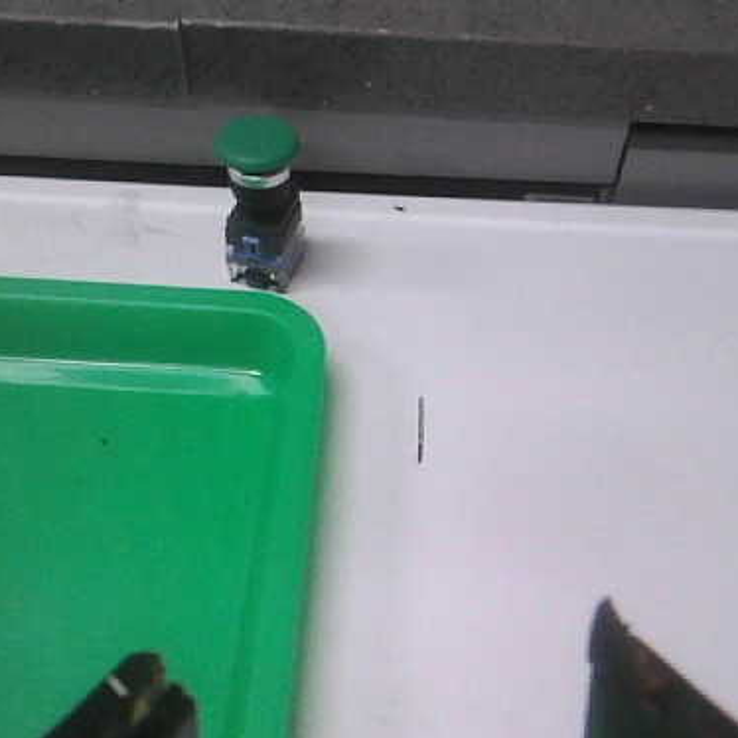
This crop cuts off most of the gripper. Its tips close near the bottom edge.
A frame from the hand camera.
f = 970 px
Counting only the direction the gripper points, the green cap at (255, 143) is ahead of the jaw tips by 35.9 cm.
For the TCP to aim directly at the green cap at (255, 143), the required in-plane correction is 5.5 cm left and 4.7 cm up.
